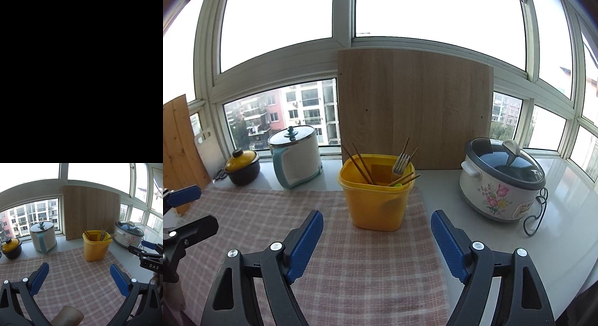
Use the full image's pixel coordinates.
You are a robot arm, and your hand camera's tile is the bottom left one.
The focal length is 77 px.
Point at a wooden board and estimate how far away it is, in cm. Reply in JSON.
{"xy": [91, 213], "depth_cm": 56.9}
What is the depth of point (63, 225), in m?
0.616
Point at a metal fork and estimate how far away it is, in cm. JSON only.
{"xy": [103, 235], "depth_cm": 41.4}
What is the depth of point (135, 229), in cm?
50.4
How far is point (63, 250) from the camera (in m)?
0.498
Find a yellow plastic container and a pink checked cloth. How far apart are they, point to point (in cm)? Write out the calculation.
Yellow plastic container: at (96, 249), depth ~ 36.5 cm
Pink checked cloth: at (72, 275), depth ~ 34.3 cm
Gap across the image ~ 17.0 cm
Depth gap = 36.5 - 34.3 = 2.2 cm
Straight-line distance = sqrt(gap across the image**2 + depth gap**2) = sqrt(17.0**2 + 2.2**2) = 17.1 cm
